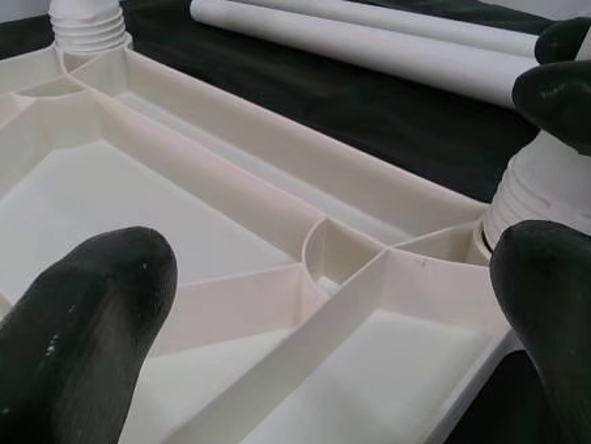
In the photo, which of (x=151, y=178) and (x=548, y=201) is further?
(x=151, y=178)

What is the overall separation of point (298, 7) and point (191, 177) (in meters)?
0.288

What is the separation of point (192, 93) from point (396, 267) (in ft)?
0.635

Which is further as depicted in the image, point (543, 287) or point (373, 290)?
point (373, 290)

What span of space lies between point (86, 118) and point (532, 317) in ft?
0.943

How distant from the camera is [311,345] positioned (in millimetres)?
179

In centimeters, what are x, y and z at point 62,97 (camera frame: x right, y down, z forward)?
(-13.4, -7.1, 30.3)

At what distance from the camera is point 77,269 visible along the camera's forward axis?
0.075 meters

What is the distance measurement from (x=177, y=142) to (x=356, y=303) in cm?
13.2

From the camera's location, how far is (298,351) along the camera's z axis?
0.571 feet

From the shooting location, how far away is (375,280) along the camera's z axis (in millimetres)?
197

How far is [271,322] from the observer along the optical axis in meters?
0.200

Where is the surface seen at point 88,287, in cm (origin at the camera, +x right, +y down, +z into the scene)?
(-2.8, 0.9, 7.1)

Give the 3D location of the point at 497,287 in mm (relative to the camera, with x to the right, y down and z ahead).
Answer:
(38, 12, 103)

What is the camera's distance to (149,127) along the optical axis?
0.282 meters

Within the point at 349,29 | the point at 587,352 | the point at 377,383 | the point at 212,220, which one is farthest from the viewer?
the point at 349,29

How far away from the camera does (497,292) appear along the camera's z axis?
10.4 cm

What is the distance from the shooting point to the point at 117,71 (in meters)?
0.369

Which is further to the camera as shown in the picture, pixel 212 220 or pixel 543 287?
pixel 212 220

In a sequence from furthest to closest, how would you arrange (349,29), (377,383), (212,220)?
(349,29)
(212,220)
(377,383)

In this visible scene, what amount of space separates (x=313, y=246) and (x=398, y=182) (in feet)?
0.186

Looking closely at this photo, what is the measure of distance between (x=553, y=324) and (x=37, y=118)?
290mm

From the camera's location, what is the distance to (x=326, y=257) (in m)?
0.223
